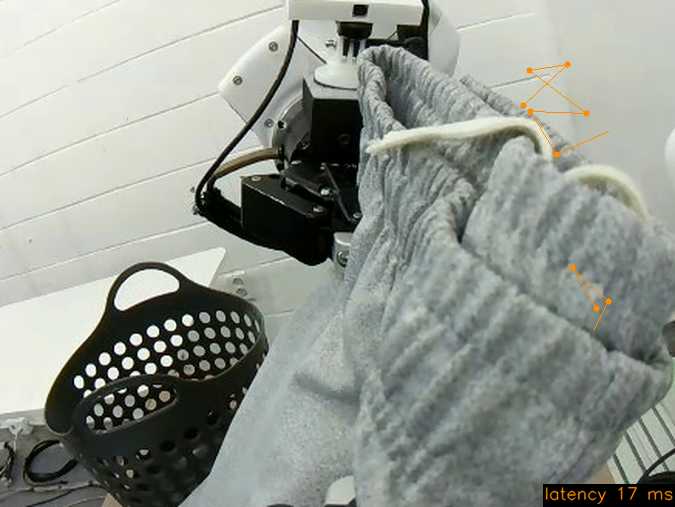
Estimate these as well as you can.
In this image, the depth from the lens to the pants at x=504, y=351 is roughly 7.6 cm.
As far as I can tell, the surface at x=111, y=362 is 60.1 cm from the camera.
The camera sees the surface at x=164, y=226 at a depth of 176.3 cm.
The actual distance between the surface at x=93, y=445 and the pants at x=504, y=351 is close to 44.7 cm.
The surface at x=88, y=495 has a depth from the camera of 175.6 cm.
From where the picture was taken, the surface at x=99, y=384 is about 58.8 cm away.
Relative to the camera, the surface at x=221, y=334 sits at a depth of 62.9 cm.
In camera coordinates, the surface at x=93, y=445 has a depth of 42.7 cm.
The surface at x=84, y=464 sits 45.3 cm from the camera.
